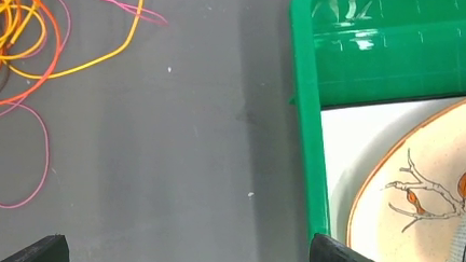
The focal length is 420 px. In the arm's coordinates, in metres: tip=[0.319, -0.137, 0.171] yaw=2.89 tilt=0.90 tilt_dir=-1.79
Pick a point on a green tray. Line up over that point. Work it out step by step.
Green tray: at (420, 31)
Where the gripper would land: (197, 225)
Gap right in the image ≈ 0.155 m
Gap up in the image ≈ 0.134 m
Image right, in the arm's axes = (cos(yaw), sin(yaw)) = (cos(2.89), sin(2.89)) = (-0.969, 0.249)
Image up, in the arm's axes = (-sin(yaw), cos(yaw)) = (-0.249, -0.969)
Move = gap right × image right + gap up × image up = 0.155 × (-0.969, 0.249) + 0.134 × (-0.249, -0.969) = (-0.184, -0.091) m
Goal = tip + move = (0.319, -0.137) + (-0.184, -0.091) = (0.135, -0.228) m
Distance to move = √((-0.184)² + (-0.091)²) = 0.205 m
Already lined up (within 0.02 m)? 0.205 ≥ 0.02, so no
